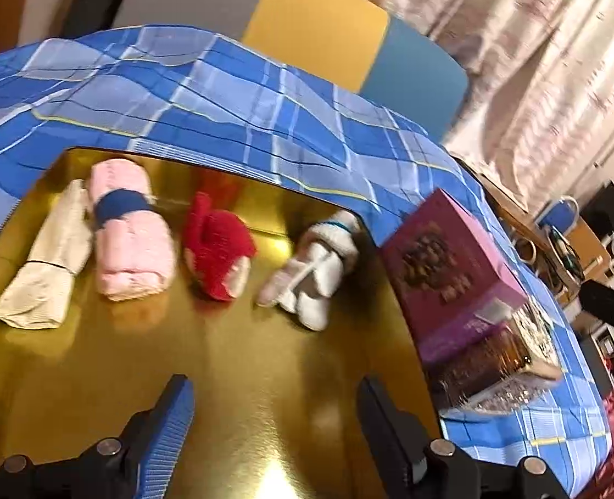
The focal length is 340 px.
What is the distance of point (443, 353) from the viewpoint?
9.60 inches

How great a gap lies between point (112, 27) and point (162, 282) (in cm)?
94.7

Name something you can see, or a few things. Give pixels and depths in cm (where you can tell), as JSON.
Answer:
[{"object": "blue band", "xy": [122, 204]}, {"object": "gold tray", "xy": [260, 379], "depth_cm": 20.8}, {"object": "pink box", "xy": [447, 275], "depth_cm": 22.5}]

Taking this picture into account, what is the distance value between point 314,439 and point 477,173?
1336mm

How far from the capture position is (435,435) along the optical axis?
176mm

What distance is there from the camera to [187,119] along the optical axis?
42.8 cm

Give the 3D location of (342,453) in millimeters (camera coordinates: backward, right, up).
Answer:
(-194, 27, -134)

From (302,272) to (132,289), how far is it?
12.6 cm

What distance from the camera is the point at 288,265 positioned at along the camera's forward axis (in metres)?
0.27

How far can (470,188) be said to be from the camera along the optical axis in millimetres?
849

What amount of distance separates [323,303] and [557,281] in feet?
7.59

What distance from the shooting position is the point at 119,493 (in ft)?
0.17

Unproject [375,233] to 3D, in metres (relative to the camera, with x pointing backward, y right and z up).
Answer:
(-0.421, 0.086, 0.021)

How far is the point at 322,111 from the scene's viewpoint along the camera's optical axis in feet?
2.38

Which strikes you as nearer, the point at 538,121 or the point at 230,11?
the point at 230,11

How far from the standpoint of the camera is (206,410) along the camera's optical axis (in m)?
0.18

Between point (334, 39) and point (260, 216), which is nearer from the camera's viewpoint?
point (260, 216)

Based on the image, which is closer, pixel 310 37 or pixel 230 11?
pixel 230 11
